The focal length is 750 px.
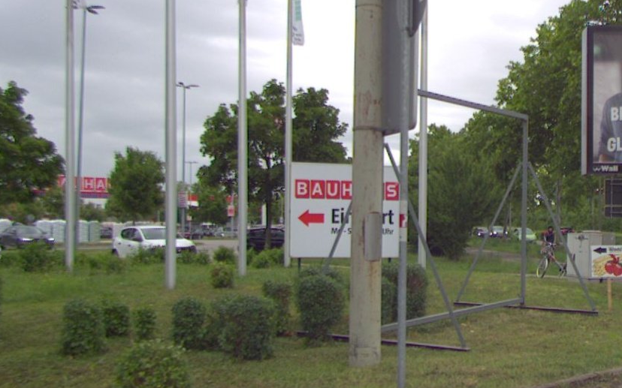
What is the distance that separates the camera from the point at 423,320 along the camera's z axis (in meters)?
9.49

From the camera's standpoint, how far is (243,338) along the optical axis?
25.9 ft

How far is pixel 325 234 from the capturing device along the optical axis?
16476mm

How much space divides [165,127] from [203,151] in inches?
687

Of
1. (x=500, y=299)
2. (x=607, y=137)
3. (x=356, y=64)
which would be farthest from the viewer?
(x=607, y=137)

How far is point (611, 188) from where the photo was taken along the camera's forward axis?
3258 cm

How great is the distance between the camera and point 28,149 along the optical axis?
38.1 m

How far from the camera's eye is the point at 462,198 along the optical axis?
31498mm

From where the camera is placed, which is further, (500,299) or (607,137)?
(607,137)

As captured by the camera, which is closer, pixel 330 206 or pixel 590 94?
pixel 590 94

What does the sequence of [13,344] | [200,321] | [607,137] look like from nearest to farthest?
1. [200,321]
2. [13,344]
3. [607,137]

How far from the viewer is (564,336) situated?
859 centimetres

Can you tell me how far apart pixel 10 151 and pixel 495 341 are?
32.7 metres

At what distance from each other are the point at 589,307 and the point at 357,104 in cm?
587

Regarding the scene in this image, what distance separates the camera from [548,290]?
44.3 ft

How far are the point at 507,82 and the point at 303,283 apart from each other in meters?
41.1

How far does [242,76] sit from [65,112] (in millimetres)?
4428

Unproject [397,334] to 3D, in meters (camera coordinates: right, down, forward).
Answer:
(1.11, 1.71, 9.35)

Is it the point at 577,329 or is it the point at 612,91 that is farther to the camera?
the point at 612,91

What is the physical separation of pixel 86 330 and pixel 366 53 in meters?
4.08

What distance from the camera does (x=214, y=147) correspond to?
30.5 metres

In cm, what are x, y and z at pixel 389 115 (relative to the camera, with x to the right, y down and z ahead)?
(78, -73, 727)

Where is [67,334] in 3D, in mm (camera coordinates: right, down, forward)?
(-2494, 1428, 8371)
